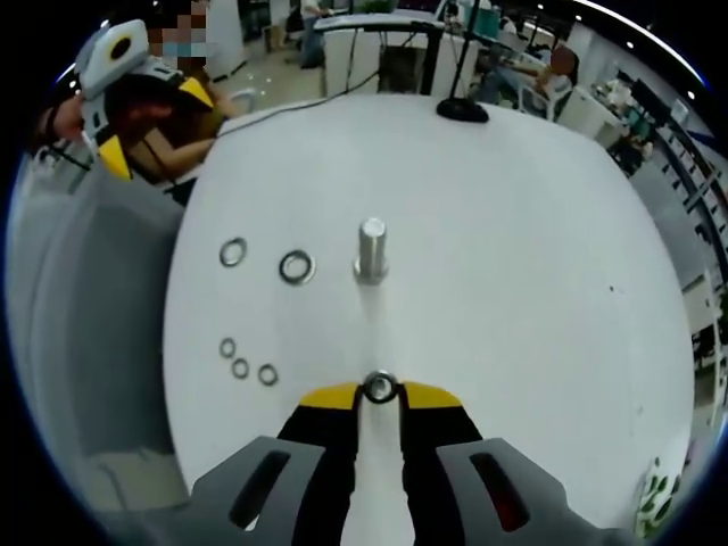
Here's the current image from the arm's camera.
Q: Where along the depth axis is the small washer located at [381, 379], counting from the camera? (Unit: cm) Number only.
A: 12.8
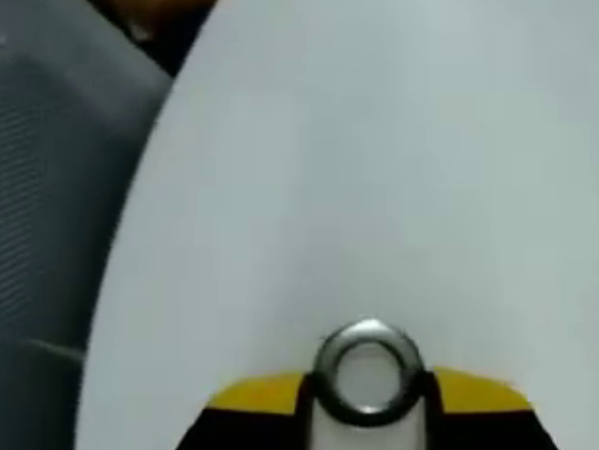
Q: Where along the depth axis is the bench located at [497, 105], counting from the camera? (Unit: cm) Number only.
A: 17.0
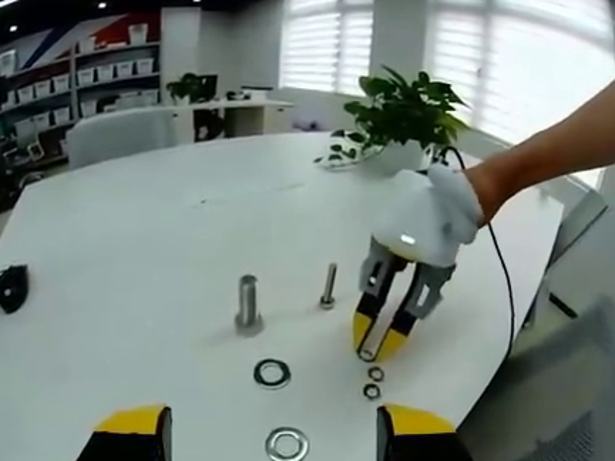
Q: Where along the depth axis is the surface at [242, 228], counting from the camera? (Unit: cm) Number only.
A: 52.2
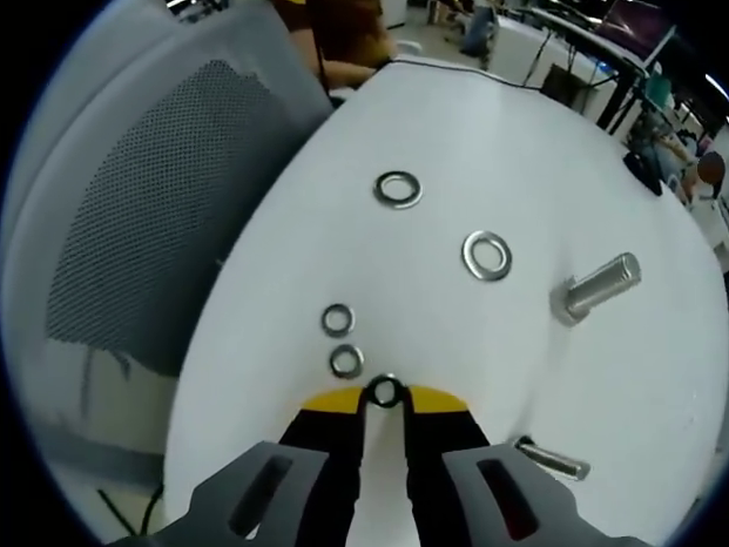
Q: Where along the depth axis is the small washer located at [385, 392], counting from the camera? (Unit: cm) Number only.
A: 12.1
